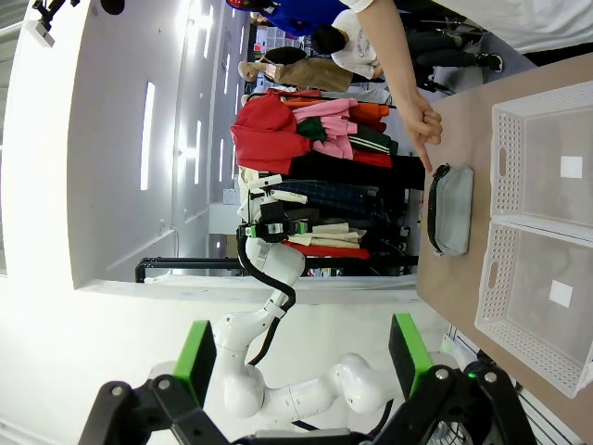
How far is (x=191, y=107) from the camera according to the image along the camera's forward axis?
13.479 feet

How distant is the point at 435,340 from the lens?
2.02 metres

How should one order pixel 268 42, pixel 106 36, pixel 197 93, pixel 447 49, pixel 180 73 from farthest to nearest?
pixel 268 42 > pixel 197 93 > pixel 180 73 > pixel 106 36 > pixel 447 49

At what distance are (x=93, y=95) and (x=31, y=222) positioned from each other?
91.5 cm

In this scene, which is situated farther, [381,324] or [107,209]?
[107,209]

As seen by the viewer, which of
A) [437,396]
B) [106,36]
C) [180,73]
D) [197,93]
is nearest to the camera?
[437,396]

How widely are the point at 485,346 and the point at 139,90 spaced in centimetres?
300.9

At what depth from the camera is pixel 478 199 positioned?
2.279 feet

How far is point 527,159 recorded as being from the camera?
516 mm

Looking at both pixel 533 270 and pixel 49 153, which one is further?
pixel 49 153

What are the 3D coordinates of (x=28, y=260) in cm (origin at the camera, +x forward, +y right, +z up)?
(168.7, -175.0, -21.0)

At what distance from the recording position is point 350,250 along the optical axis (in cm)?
200.2

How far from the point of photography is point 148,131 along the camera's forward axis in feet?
9.43

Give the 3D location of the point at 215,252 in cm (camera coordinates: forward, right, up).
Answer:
(579.1, -143.1, -43.7)

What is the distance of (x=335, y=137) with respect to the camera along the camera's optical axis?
1774mm

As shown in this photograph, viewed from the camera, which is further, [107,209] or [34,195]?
[107,209]

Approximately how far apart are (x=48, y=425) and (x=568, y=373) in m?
3.22

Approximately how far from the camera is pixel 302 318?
6.266ft

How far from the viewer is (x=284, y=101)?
1929 millimetres

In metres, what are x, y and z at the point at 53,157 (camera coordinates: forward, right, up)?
(1.619, -1.466, 0.425)

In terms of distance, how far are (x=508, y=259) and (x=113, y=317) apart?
2.03m

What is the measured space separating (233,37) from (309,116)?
5.13 m

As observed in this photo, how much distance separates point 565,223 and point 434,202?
345mm
